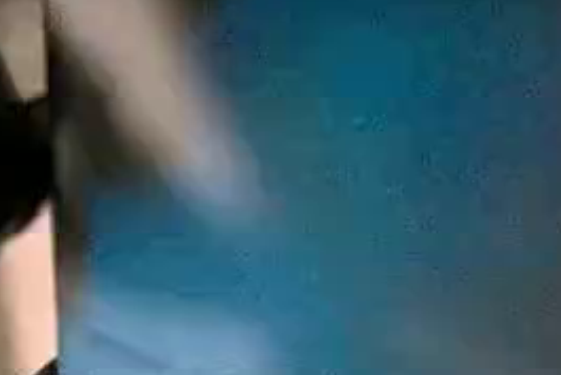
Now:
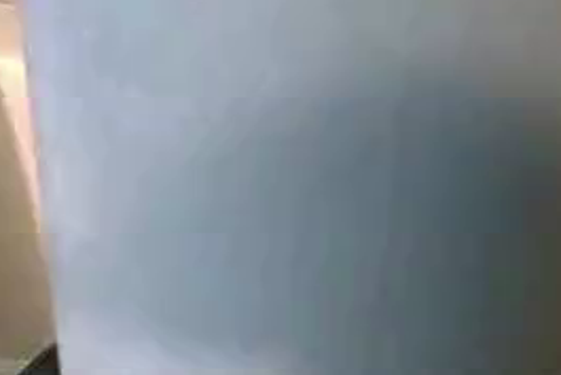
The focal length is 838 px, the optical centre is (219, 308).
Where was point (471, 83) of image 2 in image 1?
out of view
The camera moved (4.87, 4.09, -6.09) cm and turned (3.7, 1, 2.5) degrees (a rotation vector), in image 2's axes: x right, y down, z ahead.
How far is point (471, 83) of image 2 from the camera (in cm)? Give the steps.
Match in image 1: out of view, so can't triangulate
Depth: about 4.3 cm
